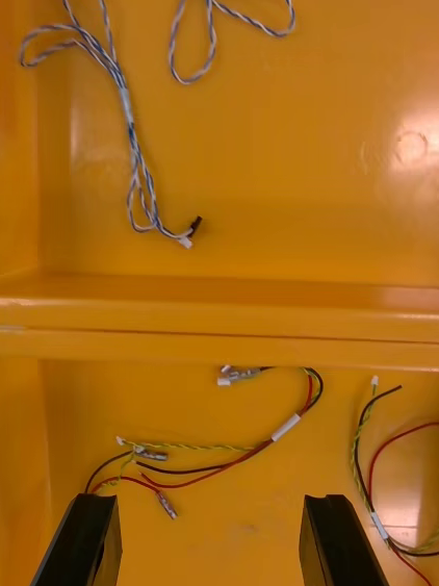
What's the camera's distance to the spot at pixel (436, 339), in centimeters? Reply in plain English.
The range from the camera to the spot at pixel (436, 339) is 20.4 cm.
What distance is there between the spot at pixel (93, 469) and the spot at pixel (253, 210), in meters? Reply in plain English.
The actual distance between the spot at pixel (93, 469) and the spot at pixel (253, 210) is close to 0.208 m.
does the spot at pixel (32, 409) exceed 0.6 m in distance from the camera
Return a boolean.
False
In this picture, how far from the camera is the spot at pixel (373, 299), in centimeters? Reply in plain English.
The spot at pixel (373, 299) appears at a camera distance of 23.2 cm.
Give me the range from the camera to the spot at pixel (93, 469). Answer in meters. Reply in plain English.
The spot at pixel (93, 469) lies at roughly 0.281 m from the camera.
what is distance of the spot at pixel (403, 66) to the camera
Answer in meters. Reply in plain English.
The camera sees the spot at pixel (403, 66) at a depth of 0.244 m.
